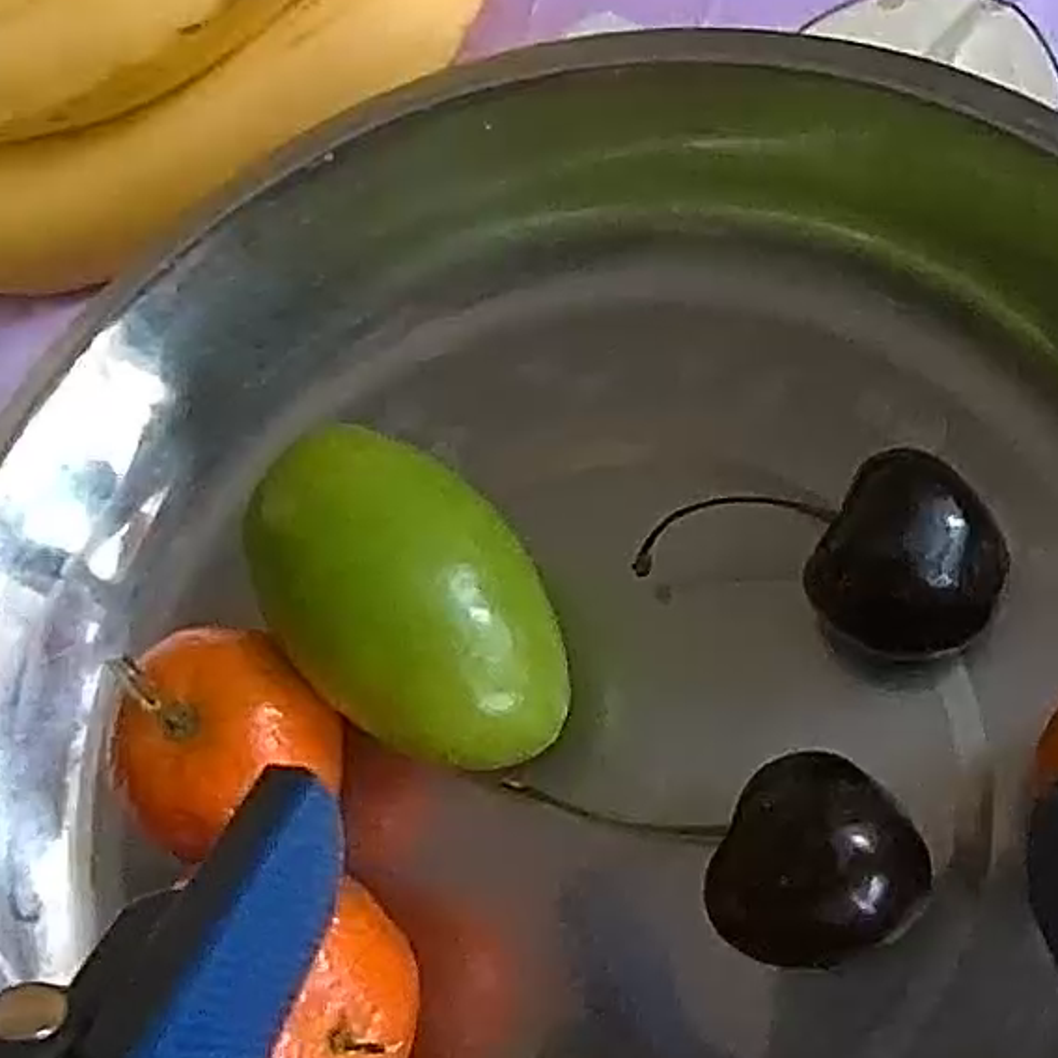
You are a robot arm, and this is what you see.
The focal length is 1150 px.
1. Out of the dark cherry near (823, 872) and the green fruit near (398, 586), which is the smaller object in actual size?
dark cherry
2. Is the dark cherry near (823, 872) on the right-hand or left-hand side of the green fruit near (398, 586) in this picture?
right
3. I need the image direction: is the dark cherry near (823, 872) up or down from the green fruit near (398, 586) in this shot?
down
